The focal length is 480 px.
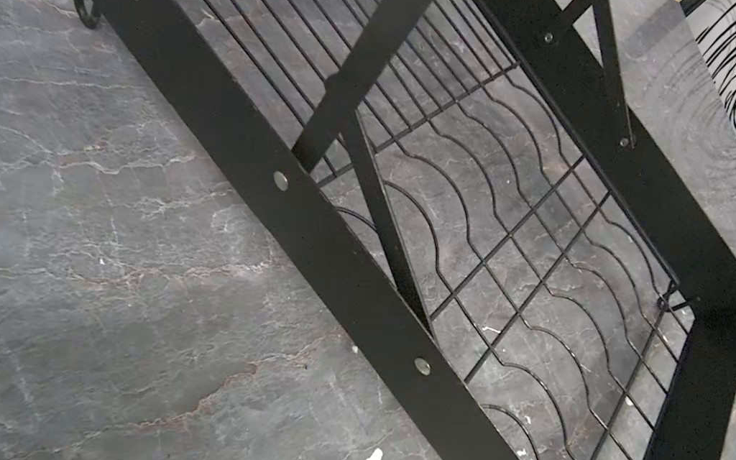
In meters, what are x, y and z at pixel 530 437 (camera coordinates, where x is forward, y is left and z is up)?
(0.268, -0.097, -0.115)

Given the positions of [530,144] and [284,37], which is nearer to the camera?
[284,37]

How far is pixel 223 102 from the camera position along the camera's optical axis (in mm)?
221

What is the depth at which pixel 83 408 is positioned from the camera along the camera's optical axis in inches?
7.64

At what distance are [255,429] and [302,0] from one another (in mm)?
260

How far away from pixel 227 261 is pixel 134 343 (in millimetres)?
56

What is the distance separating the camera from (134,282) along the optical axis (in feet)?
0.736

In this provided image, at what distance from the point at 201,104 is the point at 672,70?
0.622m

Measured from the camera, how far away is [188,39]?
0.219m

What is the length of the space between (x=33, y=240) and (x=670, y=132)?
601mm

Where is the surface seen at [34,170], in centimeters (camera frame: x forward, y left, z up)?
(22.8, 14.5, 2.2)

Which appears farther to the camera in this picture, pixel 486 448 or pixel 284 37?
pixel 284 37

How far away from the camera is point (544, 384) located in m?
0.303

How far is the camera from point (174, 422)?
8.07 inches

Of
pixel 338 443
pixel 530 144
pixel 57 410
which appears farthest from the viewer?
pixel 530 144

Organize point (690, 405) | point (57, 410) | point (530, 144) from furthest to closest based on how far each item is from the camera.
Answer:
point (530, 144) > point (690, 405) > point (57, 410)

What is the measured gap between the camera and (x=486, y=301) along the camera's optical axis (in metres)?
0.310

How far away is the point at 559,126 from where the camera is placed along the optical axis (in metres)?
0.431

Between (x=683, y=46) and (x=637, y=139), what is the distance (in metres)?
0.420

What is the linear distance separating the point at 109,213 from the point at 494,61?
30.9 cm

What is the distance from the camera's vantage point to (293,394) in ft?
0.760

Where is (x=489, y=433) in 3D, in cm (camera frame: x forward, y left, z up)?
(19.5, -5.2, -8.2)

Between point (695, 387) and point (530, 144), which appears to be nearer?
point (695, 387)
